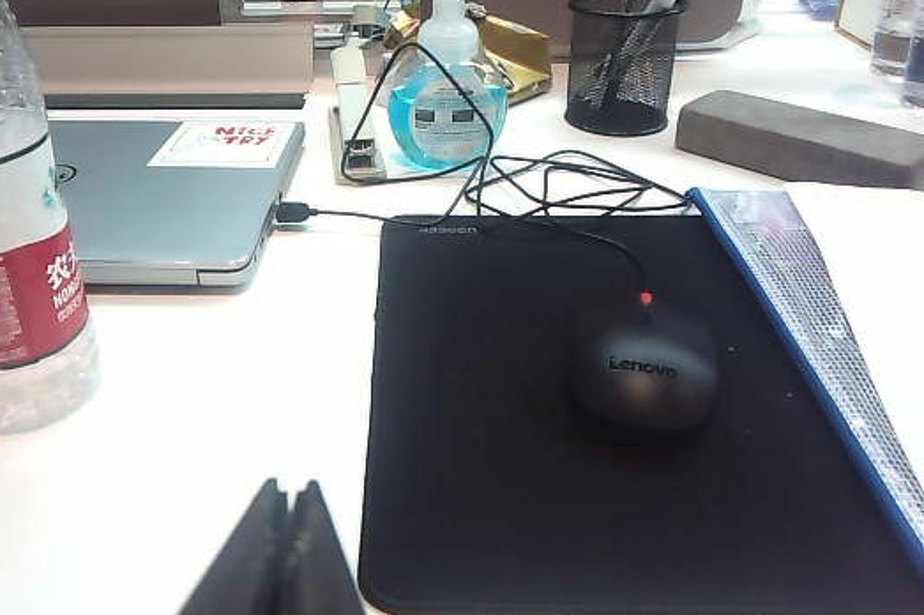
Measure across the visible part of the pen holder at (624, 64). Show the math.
Physical size ≈ 10.0 cm
Edge pixels: (621, 135), (627, 10)
Size in pixels = √((627 − 621)² + (135 − 10)²) = 125 px
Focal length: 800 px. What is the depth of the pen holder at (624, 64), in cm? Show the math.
Depth = focal length × physical size / size in pixels = 800 × 10.0 / 125 = 64.0 cm
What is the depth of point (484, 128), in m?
0.581
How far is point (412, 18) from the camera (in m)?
0.864
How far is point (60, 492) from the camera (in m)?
0.321
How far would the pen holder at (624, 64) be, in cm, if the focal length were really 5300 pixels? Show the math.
Depth = focal length × physical size / size in pixels = 5300 × 10.0 / 125 = 424.0 cm
